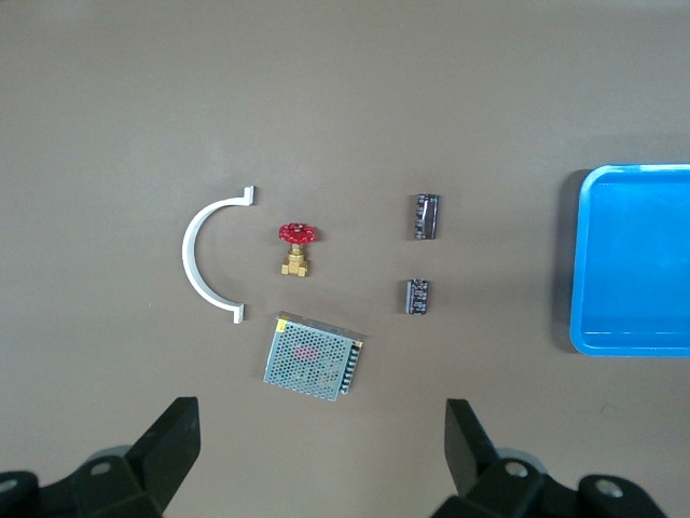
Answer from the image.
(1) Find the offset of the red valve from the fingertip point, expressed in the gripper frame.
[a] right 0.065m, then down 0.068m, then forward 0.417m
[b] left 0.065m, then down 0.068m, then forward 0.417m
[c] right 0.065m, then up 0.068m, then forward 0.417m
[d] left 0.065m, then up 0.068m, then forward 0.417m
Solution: [d]
